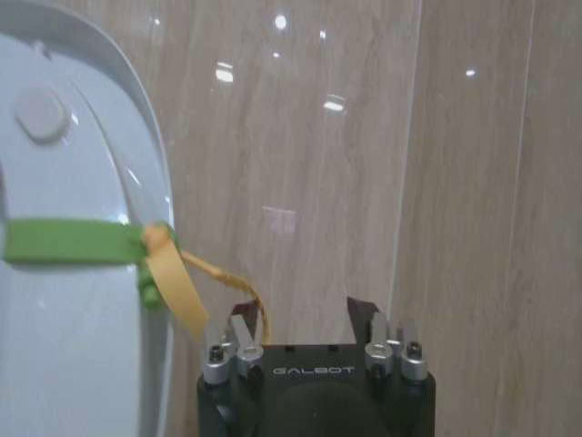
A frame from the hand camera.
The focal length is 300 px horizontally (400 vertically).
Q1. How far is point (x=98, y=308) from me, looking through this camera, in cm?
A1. The distance between the lens and point (x=98, y=308) is 17 centimetres.

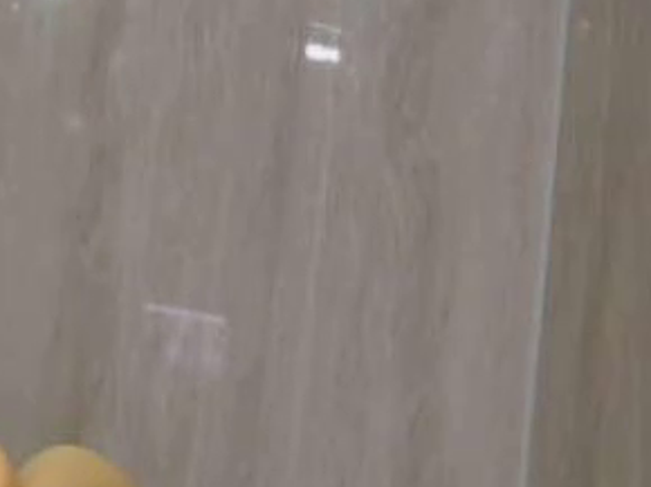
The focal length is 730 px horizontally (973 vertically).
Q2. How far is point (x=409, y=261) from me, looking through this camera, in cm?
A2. The distance between the lens and point (x=409, y=261) is 46 centimetres.

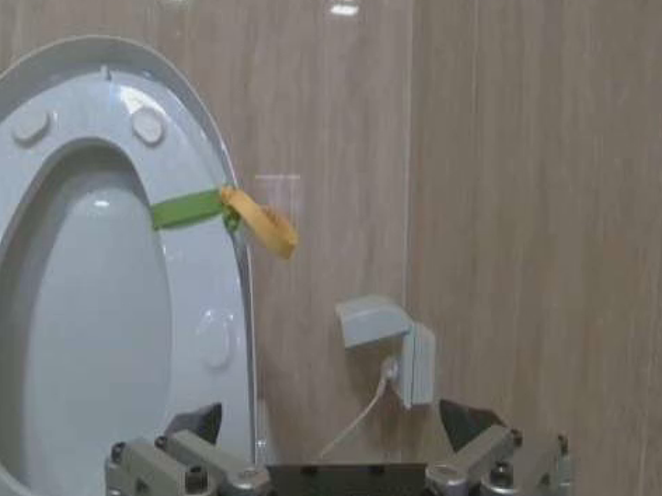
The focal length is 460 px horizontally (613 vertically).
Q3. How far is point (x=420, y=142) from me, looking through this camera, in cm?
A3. The distance between the lens and point (x=420, y=142) is 84 centimetres.

